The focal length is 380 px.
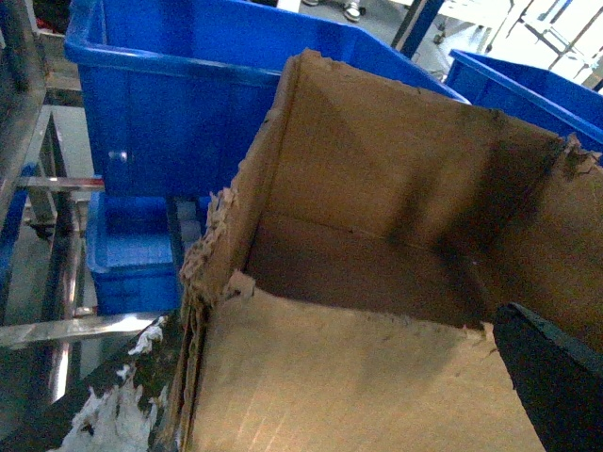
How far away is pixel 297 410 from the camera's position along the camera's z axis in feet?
0.509

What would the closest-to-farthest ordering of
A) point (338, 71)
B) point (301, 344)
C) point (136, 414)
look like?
1. point (136, 414)
2. point (301, 344)
3. point (338, 71)

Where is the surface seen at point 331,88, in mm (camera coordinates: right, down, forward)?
(19, -143, 369)

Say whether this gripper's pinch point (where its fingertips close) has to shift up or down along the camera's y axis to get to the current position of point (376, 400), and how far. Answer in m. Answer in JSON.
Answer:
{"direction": "down", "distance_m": 0.044}

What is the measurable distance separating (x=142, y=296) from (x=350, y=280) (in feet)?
1.674

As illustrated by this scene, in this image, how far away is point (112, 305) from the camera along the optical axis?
2.399 ft

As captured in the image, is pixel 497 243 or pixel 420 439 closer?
pixel 420 439

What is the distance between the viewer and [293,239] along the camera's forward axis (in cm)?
43.6

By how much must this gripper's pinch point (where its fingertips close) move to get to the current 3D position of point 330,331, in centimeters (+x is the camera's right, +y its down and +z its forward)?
(-0.3, 0.9, 2.4)

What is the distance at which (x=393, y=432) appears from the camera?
0.552 ft

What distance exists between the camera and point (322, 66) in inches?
14.05

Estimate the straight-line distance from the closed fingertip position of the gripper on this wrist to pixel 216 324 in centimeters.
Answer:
4.3

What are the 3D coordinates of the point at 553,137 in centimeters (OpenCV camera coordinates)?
(25.8, -10.4, 40.3)

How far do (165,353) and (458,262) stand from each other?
46.5 cm

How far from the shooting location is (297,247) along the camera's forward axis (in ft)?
1.409

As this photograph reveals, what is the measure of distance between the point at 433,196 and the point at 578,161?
146 millimetres

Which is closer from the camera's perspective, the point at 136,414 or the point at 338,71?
the point at 136,414

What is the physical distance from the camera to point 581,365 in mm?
74

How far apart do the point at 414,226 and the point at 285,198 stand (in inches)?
6.54

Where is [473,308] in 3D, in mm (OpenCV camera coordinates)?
(186, 85, 436)

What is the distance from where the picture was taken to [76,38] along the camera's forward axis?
1.126 feet

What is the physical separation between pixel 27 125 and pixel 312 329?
0.664 meters

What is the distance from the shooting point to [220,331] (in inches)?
4.72

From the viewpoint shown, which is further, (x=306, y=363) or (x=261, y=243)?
(x=261, y=243)

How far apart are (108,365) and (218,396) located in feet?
0.247

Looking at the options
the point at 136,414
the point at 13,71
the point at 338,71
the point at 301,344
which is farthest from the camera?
the point at 13,71

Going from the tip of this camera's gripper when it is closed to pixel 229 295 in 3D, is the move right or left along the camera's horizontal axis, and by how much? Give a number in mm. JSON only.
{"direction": "left", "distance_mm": 33}
